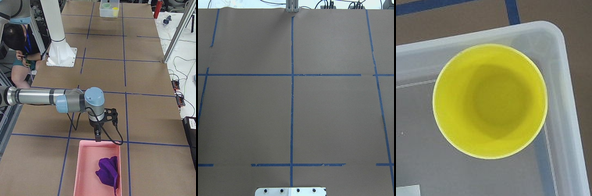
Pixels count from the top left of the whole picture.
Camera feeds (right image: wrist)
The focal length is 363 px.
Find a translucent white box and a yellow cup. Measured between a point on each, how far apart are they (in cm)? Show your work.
Translucent white box: at (576, 157), depth ≈ 29.2 cm
Yellow cup: at (489, 101), depth ≈ 30.4 cm
Gap in the image plane ≈ 8.4 cm
Depth gap = 30.4 − 29.2 = 1.2 cm
Distance = √(gap in the image plane² + depth gap²) = √(8.4² + 1.2²) = 8.5 cm
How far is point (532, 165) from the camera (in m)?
0.320
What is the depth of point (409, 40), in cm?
32.8
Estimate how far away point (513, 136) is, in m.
0.286
